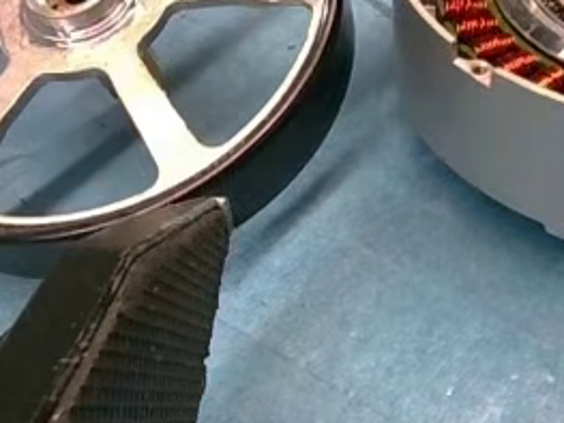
Query: camera to the point at x=119, y=78 longer than camera to the point at x=43, y=325?
Result: yes
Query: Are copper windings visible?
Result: Yes, at the top right.
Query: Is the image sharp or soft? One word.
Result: Soft
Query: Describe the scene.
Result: A silver spoked wheel-like part with a dark rim is at the upper left, and a grey round part with copper-coloured windings is at the upper right. Both rest on a worn blue surface. A black ribbed gripper finger reaches in from the lower left.
